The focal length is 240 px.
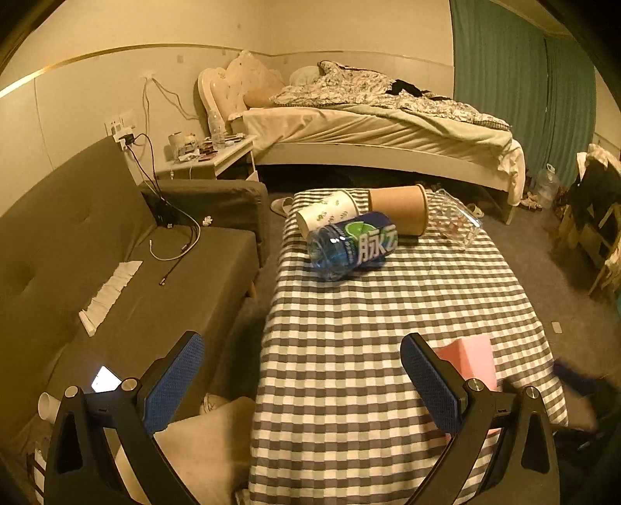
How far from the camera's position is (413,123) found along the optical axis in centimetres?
106.0

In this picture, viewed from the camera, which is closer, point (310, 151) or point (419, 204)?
point (419, 204)

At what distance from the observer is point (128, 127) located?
707 mm

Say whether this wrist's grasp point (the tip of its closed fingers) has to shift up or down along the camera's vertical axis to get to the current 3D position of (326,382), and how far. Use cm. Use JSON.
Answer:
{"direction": "down", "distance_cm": 8.2}

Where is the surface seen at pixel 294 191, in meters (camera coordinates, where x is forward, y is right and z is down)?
(1.641, -0.052, -0.527)

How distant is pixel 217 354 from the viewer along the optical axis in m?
0.584

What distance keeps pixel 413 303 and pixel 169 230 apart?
87.2cm

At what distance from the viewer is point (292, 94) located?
4.186 feet

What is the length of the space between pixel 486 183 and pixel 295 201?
1.411m

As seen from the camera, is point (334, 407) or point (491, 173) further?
point (491, 173)

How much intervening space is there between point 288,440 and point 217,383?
622 millimetres

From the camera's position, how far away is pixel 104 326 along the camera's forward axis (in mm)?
499

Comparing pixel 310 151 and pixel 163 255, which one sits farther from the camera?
pixel 310 151

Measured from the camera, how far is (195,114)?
1157 mm

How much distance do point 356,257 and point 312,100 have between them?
53.51 inches

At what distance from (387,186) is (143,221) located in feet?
4.934

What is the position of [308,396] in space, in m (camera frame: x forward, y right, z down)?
(0.209, 0.006, 0.127)

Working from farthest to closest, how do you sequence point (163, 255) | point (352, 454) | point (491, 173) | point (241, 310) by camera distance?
point (491, 173)
point (241, 310)
point (163, 255)
point (352, 454)

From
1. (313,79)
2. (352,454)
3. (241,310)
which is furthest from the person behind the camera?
(313,79)

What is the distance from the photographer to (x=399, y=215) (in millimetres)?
333

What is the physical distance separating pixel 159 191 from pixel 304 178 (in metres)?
1.189

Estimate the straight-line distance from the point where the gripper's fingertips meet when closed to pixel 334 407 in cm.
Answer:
12.5

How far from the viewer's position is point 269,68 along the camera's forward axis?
1.971m

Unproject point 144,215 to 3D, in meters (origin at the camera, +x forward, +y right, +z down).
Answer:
(0.799, -0.637, -0.204)

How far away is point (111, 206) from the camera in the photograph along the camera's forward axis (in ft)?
2.125

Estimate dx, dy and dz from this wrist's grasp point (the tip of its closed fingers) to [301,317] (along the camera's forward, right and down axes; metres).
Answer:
(0.146, -0.001, 0.026)

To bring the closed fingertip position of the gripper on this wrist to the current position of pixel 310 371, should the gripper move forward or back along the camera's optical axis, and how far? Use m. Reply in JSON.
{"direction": "forward", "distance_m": 0.099}
